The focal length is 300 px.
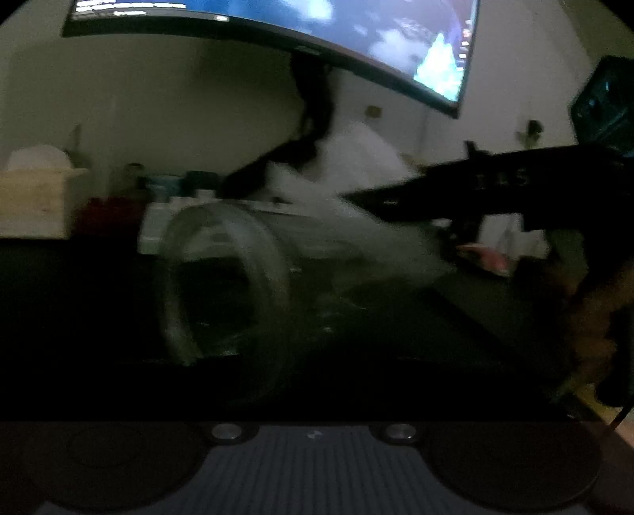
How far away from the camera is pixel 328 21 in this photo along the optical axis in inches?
11.07

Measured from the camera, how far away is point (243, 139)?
557 millimetres

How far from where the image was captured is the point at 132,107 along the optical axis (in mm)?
433

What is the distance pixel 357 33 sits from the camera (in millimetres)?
303

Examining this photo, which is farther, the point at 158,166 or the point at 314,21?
the point at 158,166

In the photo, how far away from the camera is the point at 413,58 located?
35.2 cm

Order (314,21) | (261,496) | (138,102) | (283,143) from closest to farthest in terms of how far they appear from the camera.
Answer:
(261,496) < (314,21) < (138,102) < (283,143)

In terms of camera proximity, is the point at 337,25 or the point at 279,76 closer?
the point at 337,25

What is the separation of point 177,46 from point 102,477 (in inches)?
25.89

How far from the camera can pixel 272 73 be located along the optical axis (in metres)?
0.514

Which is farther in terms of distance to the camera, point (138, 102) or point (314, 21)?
point (138, 102)

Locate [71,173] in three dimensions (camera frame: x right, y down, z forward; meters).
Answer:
(-0.300, -0.124, 0.262)

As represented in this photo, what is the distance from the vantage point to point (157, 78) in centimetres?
42.8

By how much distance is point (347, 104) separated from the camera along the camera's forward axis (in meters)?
0.608

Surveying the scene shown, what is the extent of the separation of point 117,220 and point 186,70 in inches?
14.33

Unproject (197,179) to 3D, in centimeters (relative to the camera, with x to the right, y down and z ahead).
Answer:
(-19.5, -15.9, 45.9)

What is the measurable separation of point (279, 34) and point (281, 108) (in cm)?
29.7

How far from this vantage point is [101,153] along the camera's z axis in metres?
0.441

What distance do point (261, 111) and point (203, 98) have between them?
0.127 metres

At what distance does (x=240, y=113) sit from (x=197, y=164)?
0.453 feet

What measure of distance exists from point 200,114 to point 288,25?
30.3 centimetres

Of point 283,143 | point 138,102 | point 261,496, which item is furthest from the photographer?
point 283,143

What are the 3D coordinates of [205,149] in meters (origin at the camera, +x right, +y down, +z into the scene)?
(-0.215, -0.251, 0.535)
